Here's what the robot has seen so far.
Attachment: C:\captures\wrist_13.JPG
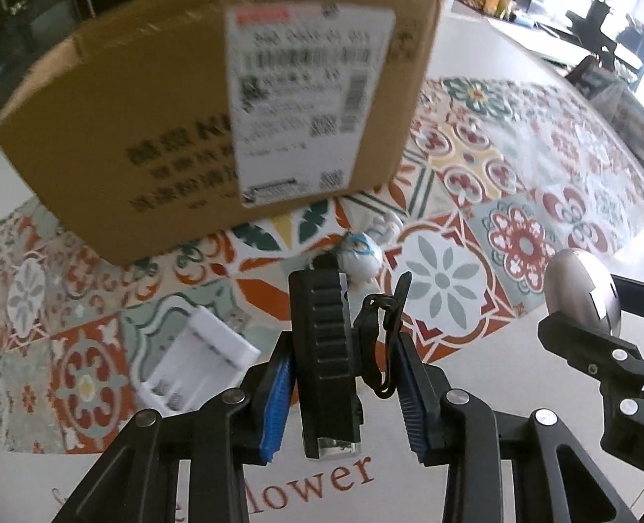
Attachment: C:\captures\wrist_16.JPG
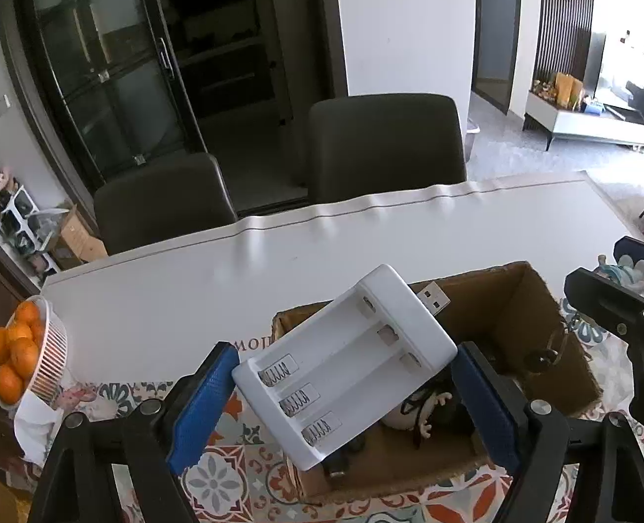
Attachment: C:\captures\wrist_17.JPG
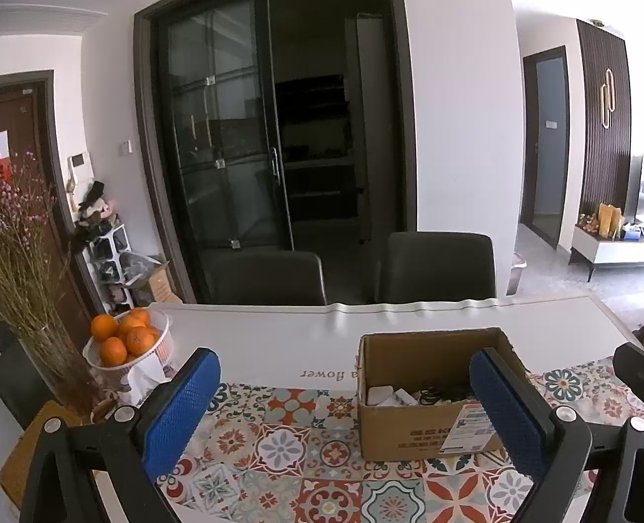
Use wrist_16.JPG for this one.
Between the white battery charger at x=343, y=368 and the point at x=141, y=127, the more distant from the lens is the point at x=141, y=127.
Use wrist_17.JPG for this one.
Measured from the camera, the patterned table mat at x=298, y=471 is 39.7 cm away.
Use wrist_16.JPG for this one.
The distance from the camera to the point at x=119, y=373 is 38.6 cm.
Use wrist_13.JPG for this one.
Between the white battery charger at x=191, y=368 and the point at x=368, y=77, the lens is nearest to the point at x=368, y=77.
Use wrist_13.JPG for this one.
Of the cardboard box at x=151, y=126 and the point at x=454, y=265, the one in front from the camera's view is the cardboard box at x=151, y=126.
